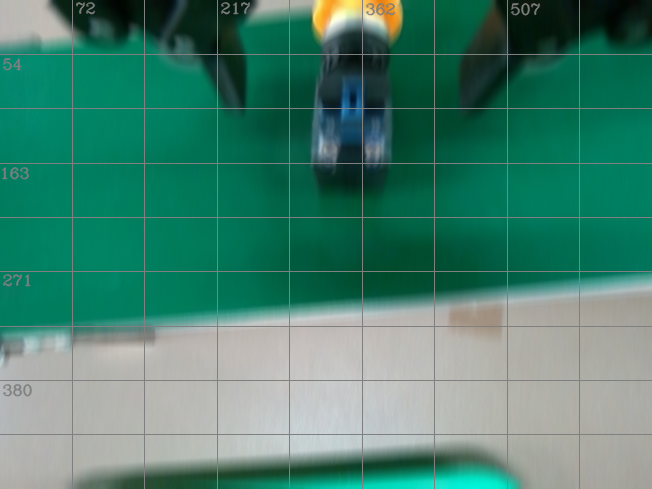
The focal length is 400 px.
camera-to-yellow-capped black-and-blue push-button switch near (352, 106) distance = 14 centimeters
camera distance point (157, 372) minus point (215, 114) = 4 centimeters
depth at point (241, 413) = 22 centimeters
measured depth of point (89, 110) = 19 centimeters
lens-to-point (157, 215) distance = 17 centimeters
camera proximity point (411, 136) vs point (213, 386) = Point (411, 136)
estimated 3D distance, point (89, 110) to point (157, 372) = 14 centimeters
